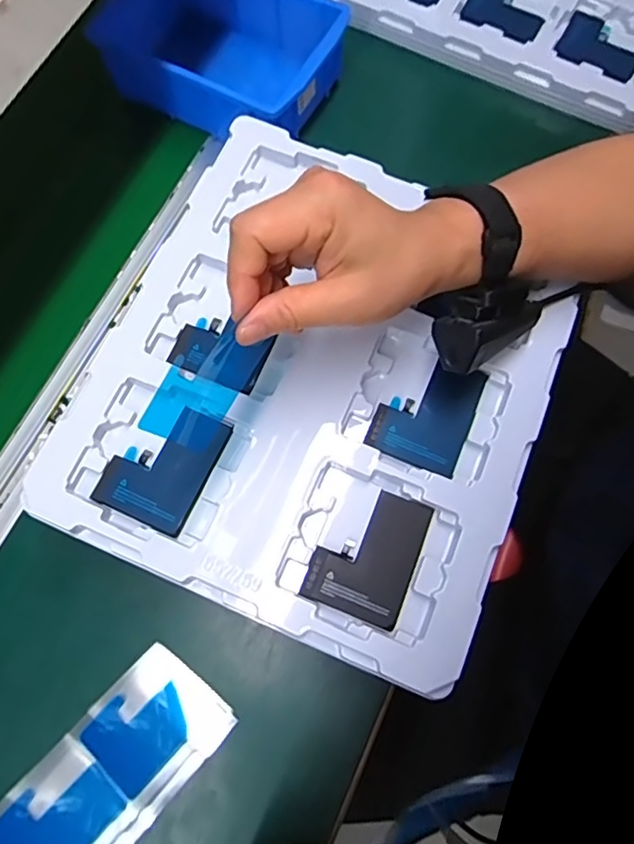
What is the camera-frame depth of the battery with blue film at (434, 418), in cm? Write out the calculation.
Edge pixels: (440, 364), (401, 462)
Actual span across the line of sight ≈ 6.8 cm
Apparent span = √((440 - 401)² + (462 - 364)²) = 105 px
Focal length ≈ 560 px
Depth = focal length · actual span / apparent span = 560 · 6.8 / 105 = 36.3 cm
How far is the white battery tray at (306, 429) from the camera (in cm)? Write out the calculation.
Edge pixels: (117, 311), (517, 500)
Actual span across the line of sight ≈ 28.8 cm
Apparent span = √((517 - 117)² + (500 - 311)²) = 442 px
Depth = focal length · actual span / apparent span = 560 · 28.8 / 442 = 36.5 cm
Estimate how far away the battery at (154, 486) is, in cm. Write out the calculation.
Edge pixels: (191, 409), (133, 519)
Actual span across the line of sight ≈ 7.8 cm
Apparent span = √((191 - 133)² + (519 - 409)²) = 124 px
Depth = focal length · actual span / apparent span = 560 · 7.8 / 124 = 35.2 cm
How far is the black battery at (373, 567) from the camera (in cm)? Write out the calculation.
Edge pixels: (388, 492), (345, 613)
Actual span across the line of sight ≈ 7.7 cm
Apparent span = √((388 - 345)² + (613 - 492)²) = 128 px
Depth = focal length · actual span / apparent span = 560 · 7.7 / 128 = 33.7 cm
